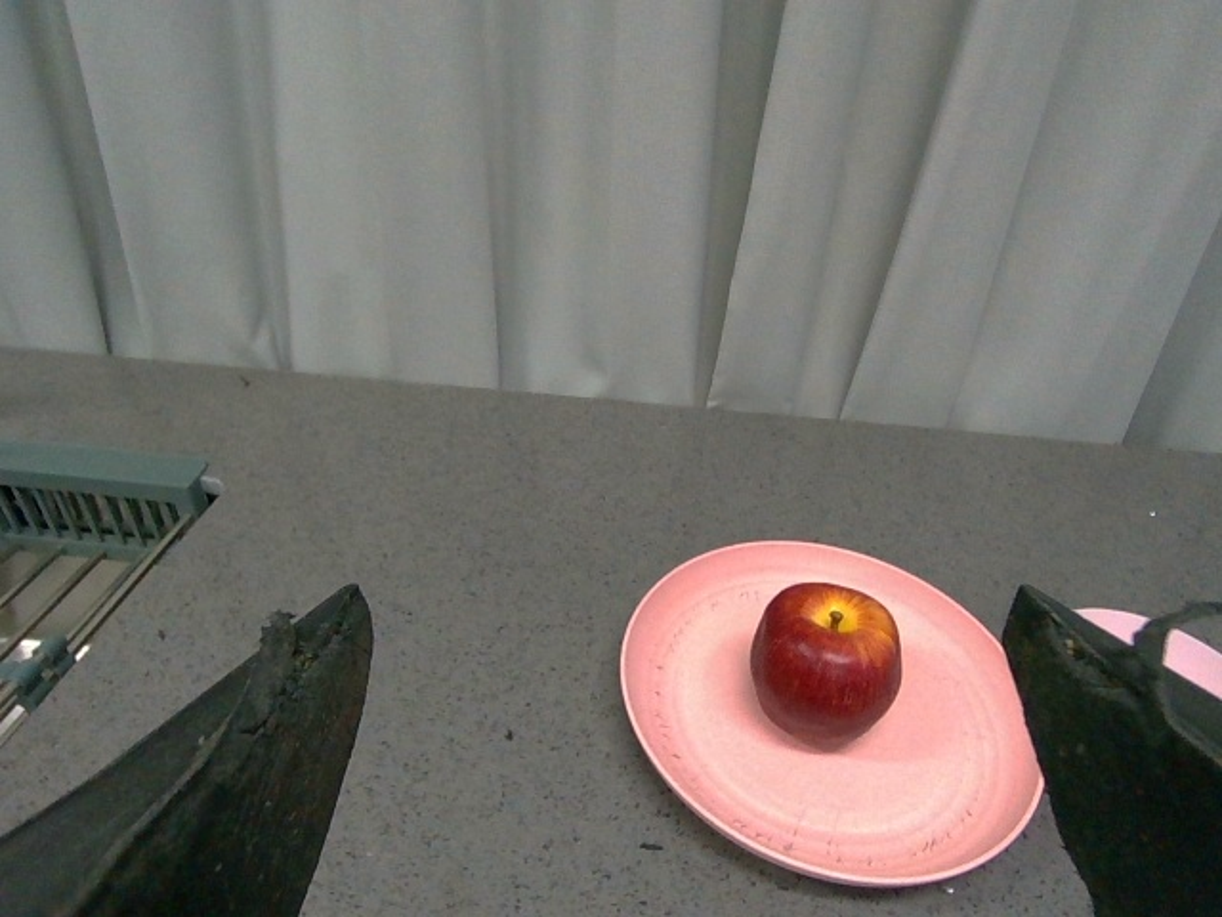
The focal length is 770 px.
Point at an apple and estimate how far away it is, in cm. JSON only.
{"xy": [825, 648], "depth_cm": 37.1}
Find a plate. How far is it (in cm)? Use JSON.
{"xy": [930, 793], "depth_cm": 38.6}
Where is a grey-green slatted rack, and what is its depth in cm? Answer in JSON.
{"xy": [90, 516], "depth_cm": 62.1}
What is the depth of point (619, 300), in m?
0.690
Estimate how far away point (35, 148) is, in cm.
66.1
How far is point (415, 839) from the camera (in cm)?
35.9
